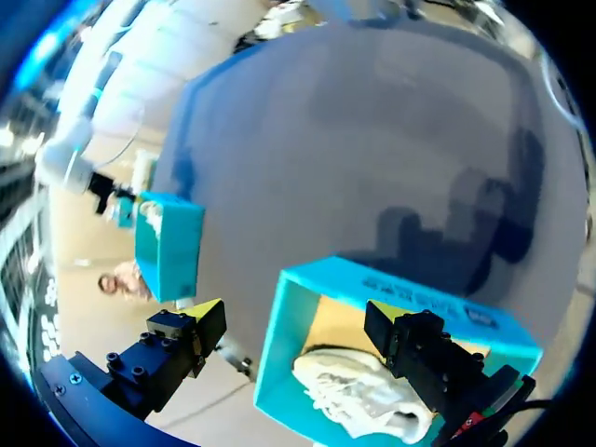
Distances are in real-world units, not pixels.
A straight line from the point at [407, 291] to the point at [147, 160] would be 79.9 inches long.
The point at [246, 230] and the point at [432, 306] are 15.5 inches apart.
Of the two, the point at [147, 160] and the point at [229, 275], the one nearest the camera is the point at [229, 275].
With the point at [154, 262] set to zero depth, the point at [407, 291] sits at -18.5 inches.
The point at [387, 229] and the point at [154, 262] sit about 34.5 inches from each other.
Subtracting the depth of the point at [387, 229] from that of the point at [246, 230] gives 6.3 inches.
